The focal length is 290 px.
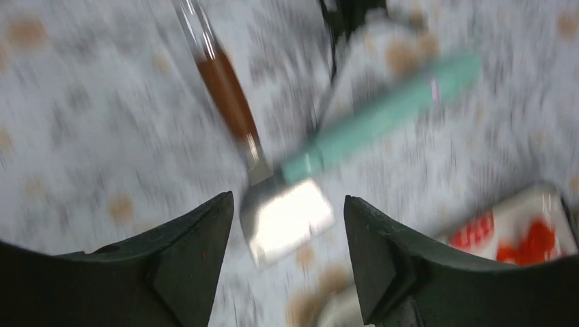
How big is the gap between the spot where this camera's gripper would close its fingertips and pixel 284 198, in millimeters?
136

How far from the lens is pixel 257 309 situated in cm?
27.5

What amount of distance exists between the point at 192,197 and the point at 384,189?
19.4cm

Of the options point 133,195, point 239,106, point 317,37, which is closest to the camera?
point 239,106

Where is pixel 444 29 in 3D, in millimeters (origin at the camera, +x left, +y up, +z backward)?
(-179, 160, -340)

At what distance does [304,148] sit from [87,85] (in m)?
0.196

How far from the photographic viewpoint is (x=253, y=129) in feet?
0.798

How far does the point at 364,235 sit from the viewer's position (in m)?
0.112

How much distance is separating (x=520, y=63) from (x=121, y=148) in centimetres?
46.5

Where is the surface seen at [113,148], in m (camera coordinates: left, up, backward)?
(0.153, 0.015, -0.250)

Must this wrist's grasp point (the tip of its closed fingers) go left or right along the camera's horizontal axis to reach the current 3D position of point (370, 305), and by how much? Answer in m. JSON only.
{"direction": "right", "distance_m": 0.030}

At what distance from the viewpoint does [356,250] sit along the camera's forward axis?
12.3 centimetres

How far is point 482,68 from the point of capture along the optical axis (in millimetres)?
351

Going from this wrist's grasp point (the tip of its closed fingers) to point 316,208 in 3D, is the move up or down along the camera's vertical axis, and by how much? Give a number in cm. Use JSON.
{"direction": "down", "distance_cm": 2.3}

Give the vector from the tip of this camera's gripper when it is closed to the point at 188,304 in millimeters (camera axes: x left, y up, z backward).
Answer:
(30, -25, 57)

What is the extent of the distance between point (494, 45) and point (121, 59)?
415 mm

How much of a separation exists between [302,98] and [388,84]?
0.101 m

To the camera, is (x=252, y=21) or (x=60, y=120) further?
(x=252, y=21)

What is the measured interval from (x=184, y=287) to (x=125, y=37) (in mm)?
253

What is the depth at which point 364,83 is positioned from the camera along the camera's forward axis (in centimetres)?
31.2

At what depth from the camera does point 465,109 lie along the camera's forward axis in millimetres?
343

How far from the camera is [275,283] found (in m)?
0.280

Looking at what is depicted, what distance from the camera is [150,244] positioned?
0.082 metres

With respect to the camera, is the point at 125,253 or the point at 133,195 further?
the point at 133,195

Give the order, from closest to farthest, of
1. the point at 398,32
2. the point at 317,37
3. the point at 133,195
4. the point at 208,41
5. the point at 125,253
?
the point at 125,253 < the point at 133,195 < the point at 208,41 < the point at 317,37 < the point at 398,32

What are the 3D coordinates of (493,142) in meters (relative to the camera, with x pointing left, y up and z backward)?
(-0.245, 0.030, -0.351)
